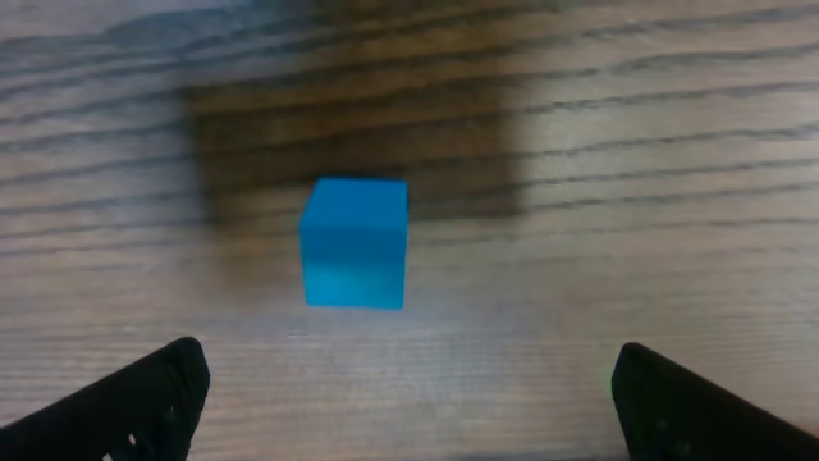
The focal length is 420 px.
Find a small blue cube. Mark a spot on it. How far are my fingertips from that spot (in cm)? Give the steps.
Where the fingertips would meet: at (408, 363), depth ≈ 9.9 cm
Small blue cube: at (353, 218), depth ≈ 10.4 cm
Ahead = object depth - fingertip depth = 10.4 - 9.9 = 0.5 cm
Right of the fingertips ≈ -1.4 cm
Down from the fingertips ≈ -3.5 cm
Straight-line distance = sqrt(ahead^2 + right^2 + down^2) = sqrt(0.5^2 + (-1.4)^2 + (-3.5)^2) = 3.8 cm
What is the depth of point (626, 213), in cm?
12.9
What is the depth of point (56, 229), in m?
0.13
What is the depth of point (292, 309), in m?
0.15
